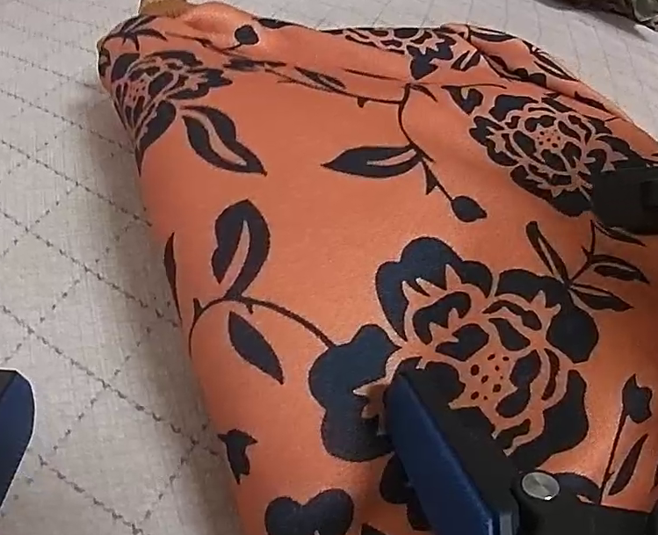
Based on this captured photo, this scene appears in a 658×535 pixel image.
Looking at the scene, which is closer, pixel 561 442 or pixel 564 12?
pixel 561 442

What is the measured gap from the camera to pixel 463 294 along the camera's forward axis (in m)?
0.140

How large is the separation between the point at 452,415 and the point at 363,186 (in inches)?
3.05

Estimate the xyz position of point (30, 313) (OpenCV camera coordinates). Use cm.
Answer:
(-10.2, 1.7, 16.5)

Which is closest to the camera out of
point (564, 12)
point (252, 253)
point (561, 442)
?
point (561, 442)

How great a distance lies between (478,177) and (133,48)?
6.01 inches

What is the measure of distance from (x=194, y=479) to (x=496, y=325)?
9.2 cm

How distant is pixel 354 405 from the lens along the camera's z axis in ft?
0.389

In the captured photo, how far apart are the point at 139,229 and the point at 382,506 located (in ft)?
0.469

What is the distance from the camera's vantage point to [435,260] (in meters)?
0.145

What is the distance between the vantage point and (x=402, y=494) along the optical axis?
10.4cm

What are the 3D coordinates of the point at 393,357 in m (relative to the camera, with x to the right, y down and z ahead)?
(0.016, 0.021, 0.127)

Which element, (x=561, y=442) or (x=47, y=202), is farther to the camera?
(x=47, y=202)

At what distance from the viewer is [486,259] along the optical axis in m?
0.148

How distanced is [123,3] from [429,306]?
343 mm

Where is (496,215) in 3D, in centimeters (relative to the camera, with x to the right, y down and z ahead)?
(5.2, -1.5, 16.0)

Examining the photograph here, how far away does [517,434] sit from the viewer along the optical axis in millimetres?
115

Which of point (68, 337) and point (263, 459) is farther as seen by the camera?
point (68, 337)

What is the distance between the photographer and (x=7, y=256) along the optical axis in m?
0.178

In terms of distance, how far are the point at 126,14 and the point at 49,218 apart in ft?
0.696

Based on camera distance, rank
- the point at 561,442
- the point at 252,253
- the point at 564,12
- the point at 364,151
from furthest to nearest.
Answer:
the point at 564,12, the point at 364,151, the point at 252,253, the point at 561,442

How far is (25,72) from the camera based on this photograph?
265mm

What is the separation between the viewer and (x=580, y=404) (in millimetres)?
118
